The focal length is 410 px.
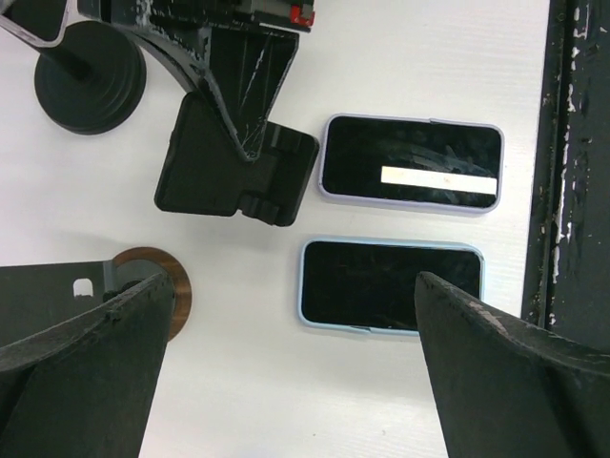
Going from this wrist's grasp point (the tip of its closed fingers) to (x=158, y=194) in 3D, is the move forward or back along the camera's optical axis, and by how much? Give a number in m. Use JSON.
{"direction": "forward", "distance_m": 0.080}

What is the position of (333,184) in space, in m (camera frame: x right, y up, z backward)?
(0.024, 0.038, -0.358)

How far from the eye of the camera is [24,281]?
26.9 cm

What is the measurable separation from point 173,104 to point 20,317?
0.751 feet

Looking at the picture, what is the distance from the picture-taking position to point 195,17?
17.8 centimetres

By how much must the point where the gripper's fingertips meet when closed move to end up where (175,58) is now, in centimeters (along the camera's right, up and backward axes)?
(-5.9, 10.3, -5.3)

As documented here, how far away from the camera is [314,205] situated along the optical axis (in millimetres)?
368

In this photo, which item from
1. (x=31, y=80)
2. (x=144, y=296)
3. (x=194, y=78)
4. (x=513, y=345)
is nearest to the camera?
(x=513, y=345)

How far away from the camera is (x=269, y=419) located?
0.36 metres

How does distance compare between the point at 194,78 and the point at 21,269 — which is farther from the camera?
the point at 21,269

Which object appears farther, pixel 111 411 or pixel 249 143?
pixel 249 143

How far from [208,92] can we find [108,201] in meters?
0.23

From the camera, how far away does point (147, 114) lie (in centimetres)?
39.7

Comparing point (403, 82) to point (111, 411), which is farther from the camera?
point (403, 82)

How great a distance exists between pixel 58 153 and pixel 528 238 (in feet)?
1.46

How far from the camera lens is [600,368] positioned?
66 millimetres

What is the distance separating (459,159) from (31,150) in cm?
41.1

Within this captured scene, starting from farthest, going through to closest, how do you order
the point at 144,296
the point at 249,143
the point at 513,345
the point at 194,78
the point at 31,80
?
1. the point at 31,80
2. the point at 249,143
3. the point at 194,78
4. the point at 144,296
5. the point at 513,345

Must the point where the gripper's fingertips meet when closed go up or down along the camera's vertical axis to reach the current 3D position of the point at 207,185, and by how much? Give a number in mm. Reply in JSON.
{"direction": "up", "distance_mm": 45}

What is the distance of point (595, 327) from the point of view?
329mm

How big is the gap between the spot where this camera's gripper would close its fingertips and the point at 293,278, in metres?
0.22

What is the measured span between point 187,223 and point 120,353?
288 millimetres

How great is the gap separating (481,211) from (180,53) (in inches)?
10.49

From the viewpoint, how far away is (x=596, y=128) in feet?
1.13

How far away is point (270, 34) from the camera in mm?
219

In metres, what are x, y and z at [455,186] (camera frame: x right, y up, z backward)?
(0.125, 0.035, -0.345)

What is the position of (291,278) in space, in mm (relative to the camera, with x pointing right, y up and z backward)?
(-12, -43, -365)
